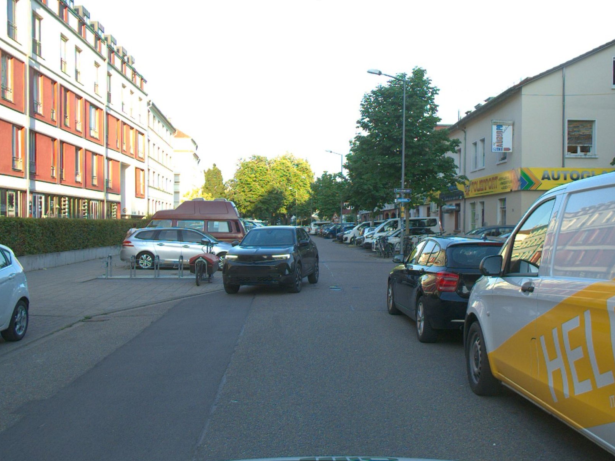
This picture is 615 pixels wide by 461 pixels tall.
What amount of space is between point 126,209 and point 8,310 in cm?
5194

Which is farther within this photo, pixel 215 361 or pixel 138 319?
pixel 138 319

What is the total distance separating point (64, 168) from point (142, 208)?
20.9 meters

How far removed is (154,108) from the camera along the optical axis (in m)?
68.1

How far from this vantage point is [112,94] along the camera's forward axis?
52.8 m

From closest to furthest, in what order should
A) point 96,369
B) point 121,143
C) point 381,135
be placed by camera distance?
point 96,369
point 381,135
point 121,143

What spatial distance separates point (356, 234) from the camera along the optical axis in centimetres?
5330

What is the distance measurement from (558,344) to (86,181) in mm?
45954

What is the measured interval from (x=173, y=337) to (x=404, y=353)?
3.49 metres

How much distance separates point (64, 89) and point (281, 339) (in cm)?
3841

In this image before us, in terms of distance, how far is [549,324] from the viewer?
426cm

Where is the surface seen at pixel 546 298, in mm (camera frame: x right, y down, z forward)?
(1691, 459, 4382)

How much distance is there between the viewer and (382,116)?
32.2m

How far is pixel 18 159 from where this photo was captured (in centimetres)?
3570

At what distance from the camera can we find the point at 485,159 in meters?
36.1

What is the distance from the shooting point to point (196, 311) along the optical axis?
11.9 metres

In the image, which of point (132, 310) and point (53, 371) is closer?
point (53, 371)

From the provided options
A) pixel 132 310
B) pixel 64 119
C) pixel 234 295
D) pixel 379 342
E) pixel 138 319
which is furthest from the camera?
pixel 64 119

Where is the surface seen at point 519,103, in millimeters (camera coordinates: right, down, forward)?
(10329, -5880, 30071)

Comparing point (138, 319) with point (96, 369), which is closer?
point (96, 369)

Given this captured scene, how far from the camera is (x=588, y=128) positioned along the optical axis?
1183 inches

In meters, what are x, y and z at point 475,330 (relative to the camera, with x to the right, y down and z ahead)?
(1.64, 0.93, 6.01)

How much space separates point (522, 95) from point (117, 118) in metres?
36.4
